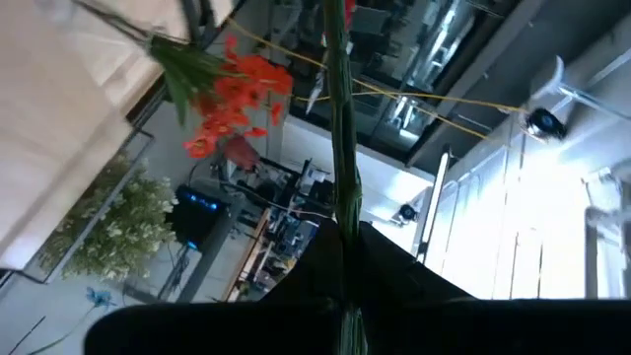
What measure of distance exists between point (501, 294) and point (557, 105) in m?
2.05

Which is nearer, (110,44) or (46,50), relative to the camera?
(46,50)

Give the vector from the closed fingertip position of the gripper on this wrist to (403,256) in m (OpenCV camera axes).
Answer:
(0.009, 0.000, -0.032)

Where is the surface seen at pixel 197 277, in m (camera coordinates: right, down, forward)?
(-1.125, 0.901, 2.879)

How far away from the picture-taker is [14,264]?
1.083 feet

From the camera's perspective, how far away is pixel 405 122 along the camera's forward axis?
4879 mm

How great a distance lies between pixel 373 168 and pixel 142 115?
5078mm

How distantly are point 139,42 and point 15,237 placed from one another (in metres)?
0.26

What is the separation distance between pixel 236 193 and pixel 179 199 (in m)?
0.73

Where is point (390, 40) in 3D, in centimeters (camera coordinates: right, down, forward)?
(82.7, -164.6, 382.1)

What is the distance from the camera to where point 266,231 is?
3.45 meters

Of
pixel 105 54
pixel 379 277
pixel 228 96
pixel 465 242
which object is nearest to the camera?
pixel 379 277

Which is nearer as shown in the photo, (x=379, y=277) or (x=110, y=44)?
(x=379, y=277)

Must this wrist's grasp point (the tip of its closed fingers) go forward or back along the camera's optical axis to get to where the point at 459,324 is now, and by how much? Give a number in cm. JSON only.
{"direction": "back", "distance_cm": 7.0}

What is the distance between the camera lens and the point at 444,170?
3534mm

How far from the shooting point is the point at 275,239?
11.259 feet

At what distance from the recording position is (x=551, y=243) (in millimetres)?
2736

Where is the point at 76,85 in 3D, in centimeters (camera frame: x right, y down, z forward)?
(-24.3, -9.2, 31.3)

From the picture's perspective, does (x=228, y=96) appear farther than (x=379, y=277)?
Yes

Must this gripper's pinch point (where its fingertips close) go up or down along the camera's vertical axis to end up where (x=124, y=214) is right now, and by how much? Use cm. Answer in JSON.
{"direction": "down", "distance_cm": 3.1}

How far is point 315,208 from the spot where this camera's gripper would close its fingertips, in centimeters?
343.9

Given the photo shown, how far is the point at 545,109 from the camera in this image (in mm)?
3289

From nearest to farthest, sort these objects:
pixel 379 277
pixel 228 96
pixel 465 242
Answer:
pixel 379 277 < pixel 228 96 < pixel 465 242

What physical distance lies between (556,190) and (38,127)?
11.735 feet

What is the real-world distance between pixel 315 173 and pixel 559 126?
258.1 centimetres

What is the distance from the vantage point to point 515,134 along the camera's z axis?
3.79m

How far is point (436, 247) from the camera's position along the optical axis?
13.971 ft
